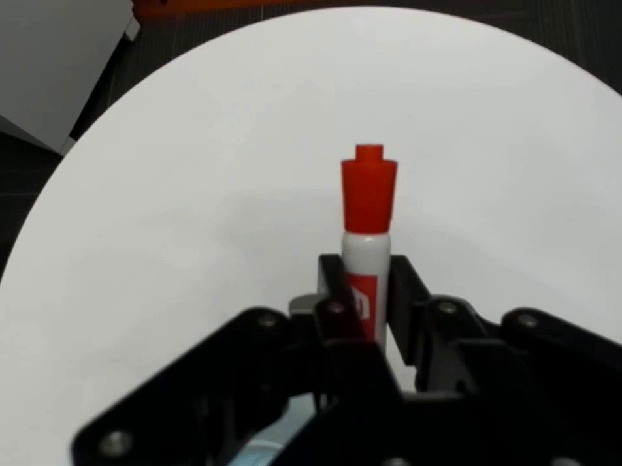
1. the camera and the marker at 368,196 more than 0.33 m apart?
no
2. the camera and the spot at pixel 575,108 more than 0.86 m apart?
no
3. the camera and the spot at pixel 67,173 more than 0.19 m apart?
yes
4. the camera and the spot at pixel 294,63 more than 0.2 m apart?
yes
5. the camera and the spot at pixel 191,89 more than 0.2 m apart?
yes
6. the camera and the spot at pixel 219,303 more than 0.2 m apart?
yes
